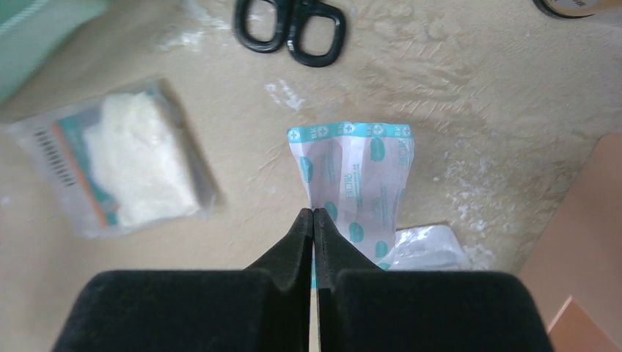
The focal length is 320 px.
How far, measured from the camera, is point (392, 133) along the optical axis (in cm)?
14.4

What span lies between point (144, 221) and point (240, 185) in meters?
0.079

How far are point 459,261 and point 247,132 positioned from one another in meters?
0.161

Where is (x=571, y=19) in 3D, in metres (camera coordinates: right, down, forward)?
(0.128, -0.081, 0.158)

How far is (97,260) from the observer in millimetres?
255

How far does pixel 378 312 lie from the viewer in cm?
3.2

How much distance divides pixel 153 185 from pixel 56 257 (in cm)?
13.3

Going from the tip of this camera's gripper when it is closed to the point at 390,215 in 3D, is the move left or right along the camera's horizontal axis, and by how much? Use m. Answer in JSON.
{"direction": "right", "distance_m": 0.038}

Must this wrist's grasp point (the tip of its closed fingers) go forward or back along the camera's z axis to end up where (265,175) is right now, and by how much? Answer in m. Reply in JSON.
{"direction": "forward", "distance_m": 0.060}

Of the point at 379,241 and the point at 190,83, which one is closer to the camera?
the point at 379,241

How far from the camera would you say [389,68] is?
0.178m

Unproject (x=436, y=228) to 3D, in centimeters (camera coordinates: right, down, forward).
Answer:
(7.6, 3.0, 20.4)

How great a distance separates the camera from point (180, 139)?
0.199m

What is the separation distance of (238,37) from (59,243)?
22.3 cm

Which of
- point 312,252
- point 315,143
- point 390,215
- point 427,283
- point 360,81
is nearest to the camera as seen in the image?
point 427,283

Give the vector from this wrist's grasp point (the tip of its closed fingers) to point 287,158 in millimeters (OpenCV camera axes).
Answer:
(-17, -29, 54)

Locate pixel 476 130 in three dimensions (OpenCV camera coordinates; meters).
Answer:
(0.092, -0.029, 0.183)

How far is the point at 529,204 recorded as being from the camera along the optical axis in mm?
193

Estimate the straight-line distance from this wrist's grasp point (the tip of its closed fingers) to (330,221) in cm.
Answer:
2.9

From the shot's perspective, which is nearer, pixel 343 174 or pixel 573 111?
pixel 343 174

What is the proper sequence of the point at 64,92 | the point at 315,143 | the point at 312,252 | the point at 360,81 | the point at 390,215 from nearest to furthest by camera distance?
the point at 312,252 < the point at 315,143 < the point at 390,215 < the point at 360,81 < the point at 64,92

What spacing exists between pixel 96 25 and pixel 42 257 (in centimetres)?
19.7

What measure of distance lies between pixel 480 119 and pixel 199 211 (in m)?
0.186

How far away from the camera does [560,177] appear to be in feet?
0.608

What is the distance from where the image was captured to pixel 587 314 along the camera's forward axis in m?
0.153

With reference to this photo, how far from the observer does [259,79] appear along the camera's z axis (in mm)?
189
